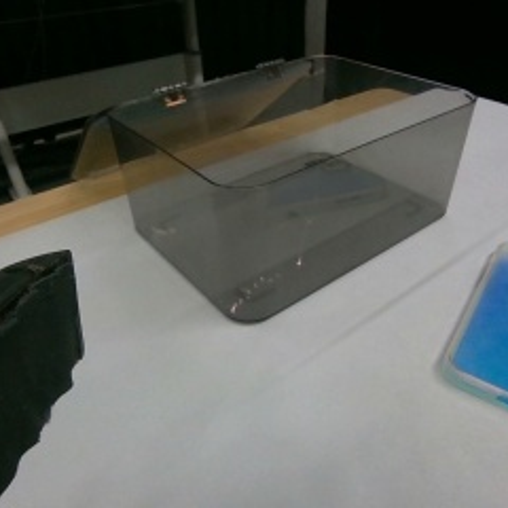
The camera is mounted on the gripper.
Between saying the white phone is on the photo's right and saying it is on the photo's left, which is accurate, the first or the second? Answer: the first
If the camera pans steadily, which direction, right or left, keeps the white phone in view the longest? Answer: right
